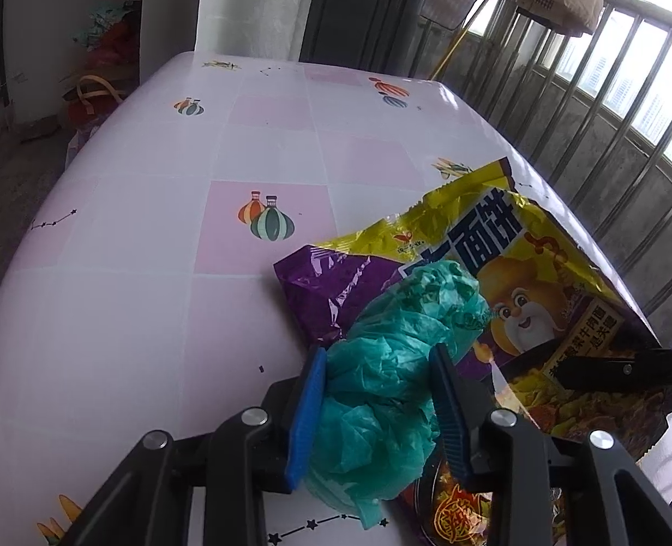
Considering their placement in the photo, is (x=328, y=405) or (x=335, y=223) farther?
(x=335, y=223)

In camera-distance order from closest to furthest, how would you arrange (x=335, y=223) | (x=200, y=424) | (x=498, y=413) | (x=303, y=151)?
1. (x=498, y=413)
2. (x=200, y=424)
3. (x=335, y=223)
4. (x=303, y=151)

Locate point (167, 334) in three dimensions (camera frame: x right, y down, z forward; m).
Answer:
(-0.087, 0.031, 0.155)

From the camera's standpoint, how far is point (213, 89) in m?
0.370

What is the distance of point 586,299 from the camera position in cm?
14.3

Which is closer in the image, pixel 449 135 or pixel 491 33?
pixel 449 135

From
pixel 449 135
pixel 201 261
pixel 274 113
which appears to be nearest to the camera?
pixel 201 261

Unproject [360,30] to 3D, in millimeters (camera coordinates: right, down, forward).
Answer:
(49, -698, 782)

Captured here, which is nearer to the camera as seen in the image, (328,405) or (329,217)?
(328,405)

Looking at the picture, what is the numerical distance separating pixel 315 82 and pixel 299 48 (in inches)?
19.55

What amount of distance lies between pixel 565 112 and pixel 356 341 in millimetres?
1261

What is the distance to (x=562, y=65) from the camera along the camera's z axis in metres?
0.862

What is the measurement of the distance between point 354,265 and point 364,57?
0.921m

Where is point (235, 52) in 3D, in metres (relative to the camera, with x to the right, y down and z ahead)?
(-0.271, -0.554, 0.689)

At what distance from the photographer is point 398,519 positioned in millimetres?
117

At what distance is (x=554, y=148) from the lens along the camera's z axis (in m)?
0.963

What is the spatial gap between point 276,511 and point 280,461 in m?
0.074

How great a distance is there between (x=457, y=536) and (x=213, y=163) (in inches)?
11.70

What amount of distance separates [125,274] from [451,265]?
0.179 meters

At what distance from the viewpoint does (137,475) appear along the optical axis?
0.178ft

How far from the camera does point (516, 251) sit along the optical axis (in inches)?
6.69

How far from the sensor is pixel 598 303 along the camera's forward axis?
0.454ft

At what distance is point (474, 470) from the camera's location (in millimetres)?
58
